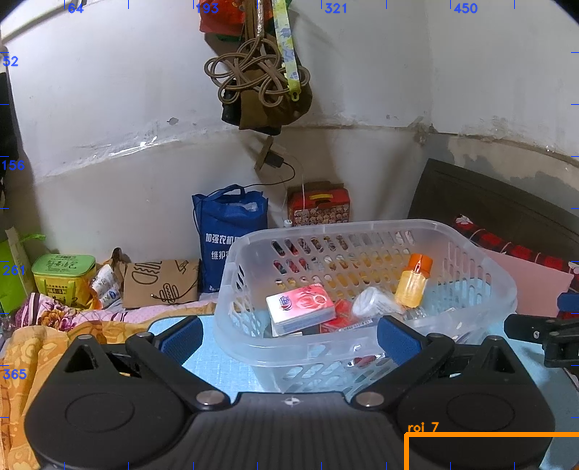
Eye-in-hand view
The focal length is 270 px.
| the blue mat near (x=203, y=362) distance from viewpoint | 12.6 inches. |
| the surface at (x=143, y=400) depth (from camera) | 2.1 inches. |
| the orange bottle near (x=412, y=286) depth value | 12.5 inches. |
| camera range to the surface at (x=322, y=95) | 37.7 inches. |
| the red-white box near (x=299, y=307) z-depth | 12.4 inches. |
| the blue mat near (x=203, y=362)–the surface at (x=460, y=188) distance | 48.8 inches. |
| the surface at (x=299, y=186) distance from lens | 43.4 inches. |
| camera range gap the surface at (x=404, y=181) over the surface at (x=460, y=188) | 9.3 inches. |
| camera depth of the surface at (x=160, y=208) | 37.0 inches. |
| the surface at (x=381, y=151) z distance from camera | 45.5 inches. |
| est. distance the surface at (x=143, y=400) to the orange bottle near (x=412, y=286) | 12.9 inches. |
